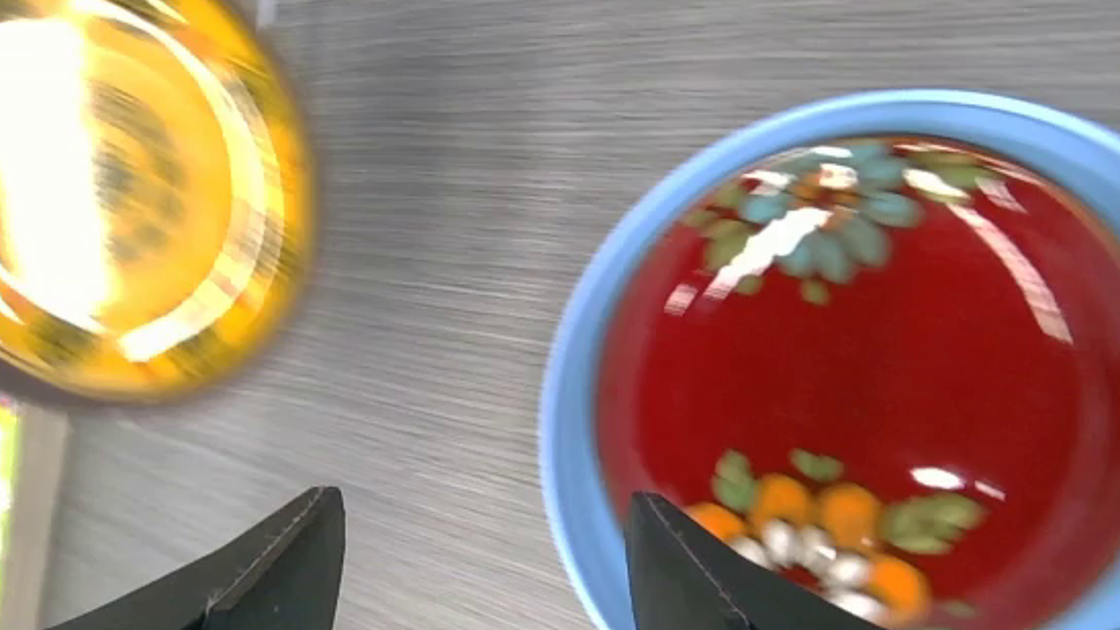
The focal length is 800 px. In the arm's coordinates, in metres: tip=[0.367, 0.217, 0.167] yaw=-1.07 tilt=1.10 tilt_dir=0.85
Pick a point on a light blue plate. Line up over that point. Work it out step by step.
Light blue plate: pixel (1071, 150)
Going straight down, the gripper lands at: (716, 509)
Error right in the image: about 0.100 m
Error up in the image: about 0.090 m
Image right, in the arm's axes = (cos(yaw), sin(yaw)) = (cos(-1.07), sin(-1.07)) = (0.480, -0.877)
Image up, in the arm's axes = (-sin(yaw), cos(yaw)) = (0.877, 0.480)
Move = error right * image right + error up * image up = 0.100 * (0.480, -0.877) + 0.090 * (0.877, 0.480) = (0.127, -0.045) m
Goal = tip + move = (0.367, 0.217) + (0.127, -0.045) = (0.494, 0.172) m
Length of the move = sqrt(0.127^2 + (-0.045)^2) = 0.135 m
Lined up already (within 0.02 m)? 0.135 >= 0.02, so no
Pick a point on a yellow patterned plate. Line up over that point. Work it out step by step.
Yellow patterned plate: pixel (64, 72)
Going straight down, the gripper lands at: (716, 509)
Error right in the image: about -0.143 m
Error up in the image: about 0.127 m
Image right, in the arm's axes = (cos(yaw), sin(yaw)) = (cos(-1.07), sin(-1.07)) = (0.480, -0.877)
Image up, in the arm's axes = (-sin(yaw), cos(yaw)) = (0.877, 0.480)
Move = error right * image right + error up * image up = -0.143 * (0.480, -0.877) + 0.127 * (0.877, 0.480) = (0.043, 0.186) m
Goal = tip + move = (0.367, 0.217) + (0.043, 0.186) = (0.410, 0.403) m
Length of the move = sqrt(0.043^2 + 0.186^2) = 0.191 m
Lined up already (within 0.02 m)? 0.191 >= 0.02, so no
